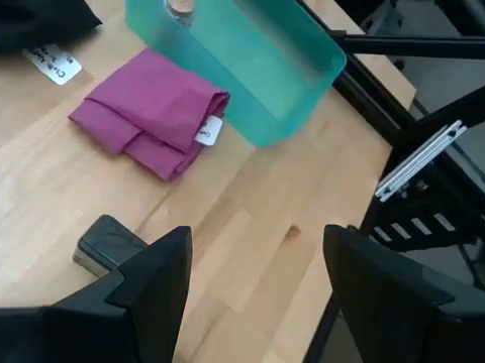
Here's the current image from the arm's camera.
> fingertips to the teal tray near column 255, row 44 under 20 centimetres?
Nope
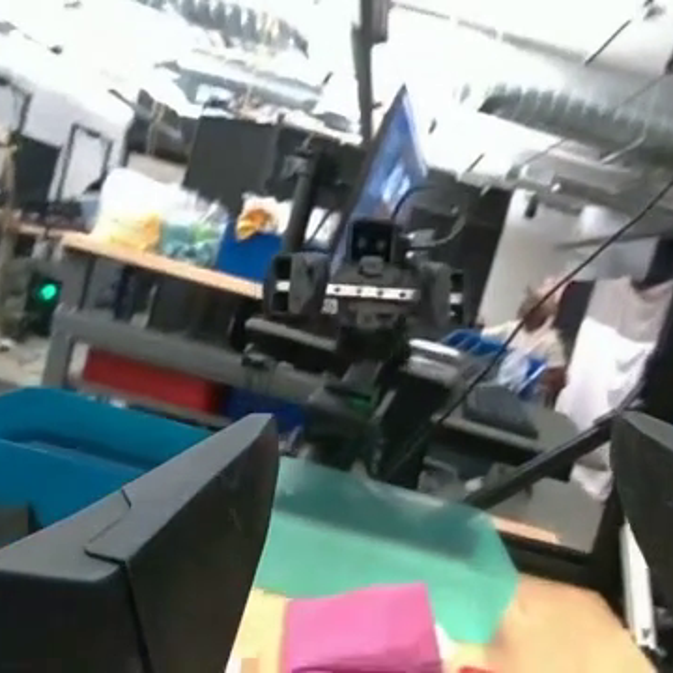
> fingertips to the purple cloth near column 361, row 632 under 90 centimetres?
Yep
